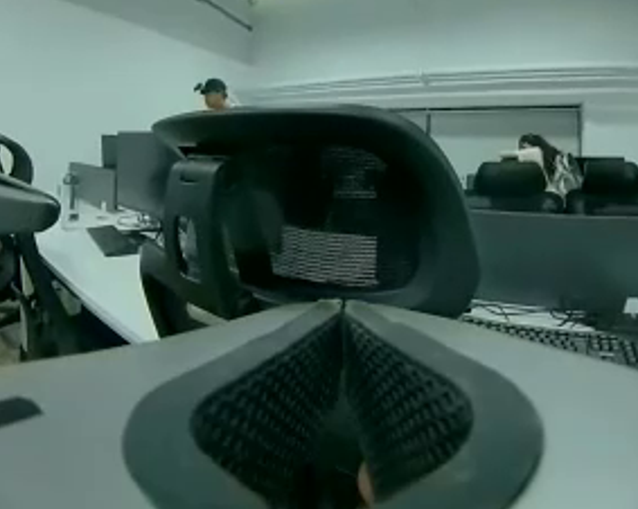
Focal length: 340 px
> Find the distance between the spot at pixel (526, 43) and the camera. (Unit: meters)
2.63 m
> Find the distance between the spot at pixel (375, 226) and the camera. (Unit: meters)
0.26 m
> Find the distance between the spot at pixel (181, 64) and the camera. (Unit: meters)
3.54 m
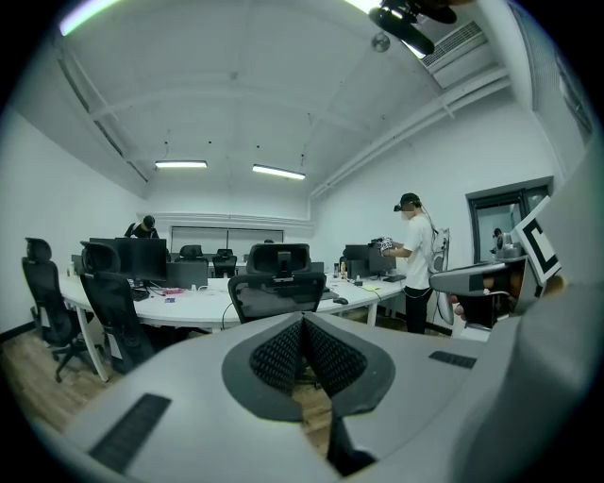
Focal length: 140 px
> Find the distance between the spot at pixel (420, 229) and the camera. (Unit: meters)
1.09 m
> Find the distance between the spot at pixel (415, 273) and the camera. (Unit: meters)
1.12 m
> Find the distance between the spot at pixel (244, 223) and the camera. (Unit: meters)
3.89 m
